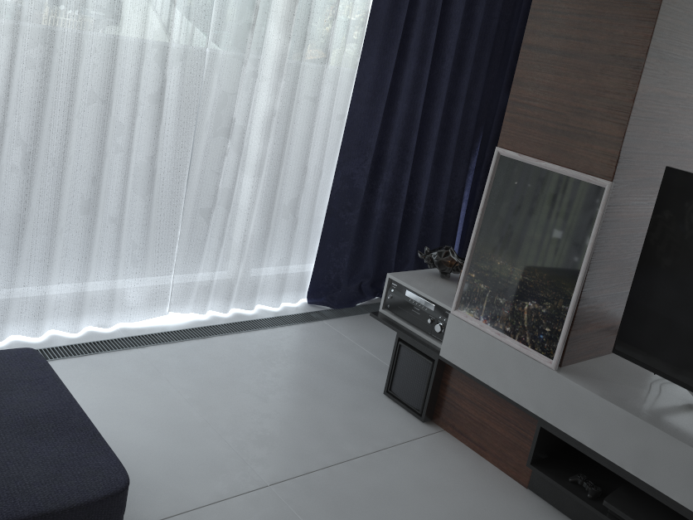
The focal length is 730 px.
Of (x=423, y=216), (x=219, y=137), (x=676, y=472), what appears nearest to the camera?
(x=676, y=472)

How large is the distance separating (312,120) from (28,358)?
1.85m

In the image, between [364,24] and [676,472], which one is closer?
[676,472]

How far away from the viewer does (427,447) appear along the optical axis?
9.92 ft

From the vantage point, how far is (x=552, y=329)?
2.71 meters

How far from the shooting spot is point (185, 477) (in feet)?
8.29

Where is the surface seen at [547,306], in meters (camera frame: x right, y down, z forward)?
(0.73, 0.16, 2.72)

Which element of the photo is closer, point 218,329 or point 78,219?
point 78,219

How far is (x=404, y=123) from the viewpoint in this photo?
13.7ft

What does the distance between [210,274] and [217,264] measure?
0.21 ft

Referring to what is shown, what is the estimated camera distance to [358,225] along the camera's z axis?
4292 millimetres

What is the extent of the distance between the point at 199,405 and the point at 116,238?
2.81 ft

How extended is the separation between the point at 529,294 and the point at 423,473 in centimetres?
78

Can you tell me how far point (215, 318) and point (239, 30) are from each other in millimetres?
1446

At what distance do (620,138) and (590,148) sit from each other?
0.11m

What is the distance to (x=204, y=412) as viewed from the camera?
9.58 ft

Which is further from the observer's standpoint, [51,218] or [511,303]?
[51,218]

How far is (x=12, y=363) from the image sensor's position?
7.82 feet

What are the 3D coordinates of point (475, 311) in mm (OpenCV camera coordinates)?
(510, 200, 2960)

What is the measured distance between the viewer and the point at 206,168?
346 cm

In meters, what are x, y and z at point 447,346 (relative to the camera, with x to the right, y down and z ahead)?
(0.41, 0.35, 3.06)

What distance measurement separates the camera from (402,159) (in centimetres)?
423

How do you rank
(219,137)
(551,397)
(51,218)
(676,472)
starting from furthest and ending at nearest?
(219,137) → (51,218) → (551,397) → (676,472)
